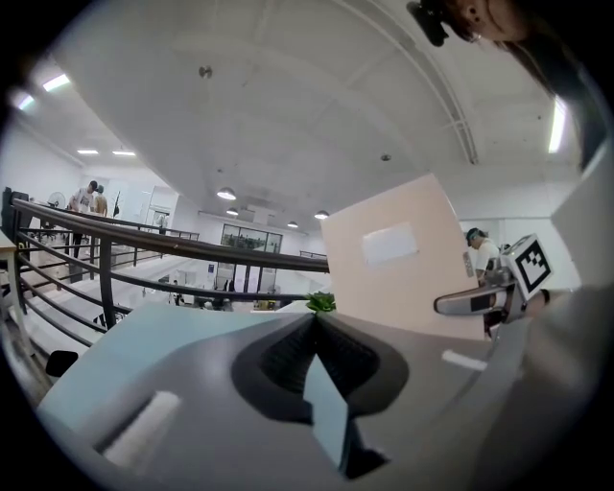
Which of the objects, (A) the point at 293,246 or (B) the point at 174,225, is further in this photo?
(A) the point at 293,246

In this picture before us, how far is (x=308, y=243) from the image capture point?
6808mm

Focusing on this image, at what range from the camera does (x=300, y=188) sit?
4464mm

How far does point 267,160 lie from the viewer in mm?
3376

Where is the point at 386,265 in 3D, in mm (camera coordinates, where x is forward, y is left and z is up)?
(228, -132, -38)

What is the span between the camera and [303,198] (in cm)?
494.5

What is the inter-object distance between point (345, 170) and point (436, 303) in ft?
12.99

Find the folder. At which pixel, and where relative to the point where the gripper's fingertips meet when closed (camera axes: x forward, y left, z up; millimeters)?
(393, 258), offset (113, -135, 27)

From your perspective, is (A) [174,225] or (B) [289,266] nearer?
(B) [289,266]

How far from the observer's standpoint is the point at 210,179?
12.762 ft

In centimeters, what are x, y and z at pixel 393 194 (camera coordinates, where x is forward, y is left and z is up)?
(23.6, -15.6, 9.0)

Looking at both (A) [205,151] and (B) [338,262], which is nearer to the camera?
(B) [338,262]

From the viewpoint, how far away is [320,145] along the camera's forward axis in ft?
9.39

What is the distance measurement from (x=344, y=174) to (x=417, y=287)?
403.6 cm

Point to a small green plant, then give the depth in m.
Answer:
(321, 303), 0.473 m

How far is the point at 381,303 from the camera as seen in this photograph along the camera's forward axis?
22.2 centimetres

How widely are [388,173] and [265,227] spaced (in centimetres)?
519.5

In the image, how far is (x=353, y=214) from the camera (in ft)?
0.91

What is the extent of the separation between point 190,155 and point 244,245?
396.9 centimetres
